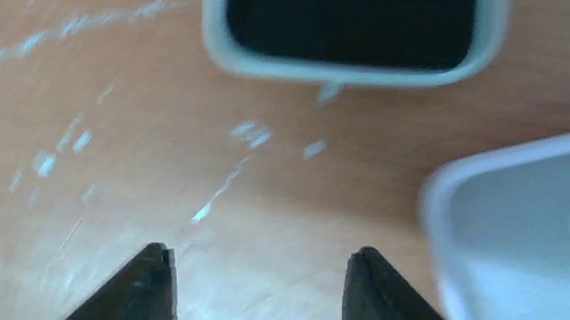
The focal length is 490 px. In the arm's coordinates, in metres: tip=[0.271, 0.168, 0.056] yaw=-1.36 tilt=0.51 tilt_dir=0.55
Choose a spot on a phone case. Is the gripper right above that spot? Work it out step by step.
Phone case: at (541, 228)
Spot straight below the gripper: (296, 207)
Error right in the image: about 0.066 m
Error up in the image: about -0.002 m
Image right, in the arm's axes = (cos(yaw), sin(yaw)) = (cos(-1.36), sin(-1.36)) = (0.209, -0.978)
Image up, in the arm's axes = (-sin(yaw), cos(yaw)) = (0.978, 0.209)
Move = error right * image right + error up * image up = 0.066 * (0.209, -0.978) + (-0.002) * (0.978, 0.209) = (0.012, -0.065) m
New position = tip + move = (0.271, 0.168) + (0.012, -0.065) = (0.283, 0.103) m
Distance to move = sqrt(0.012^2 + (-0.065)^2) = 0.066 m
Lined up (within 0.02 m)? 0.066 >= 0.02, so no
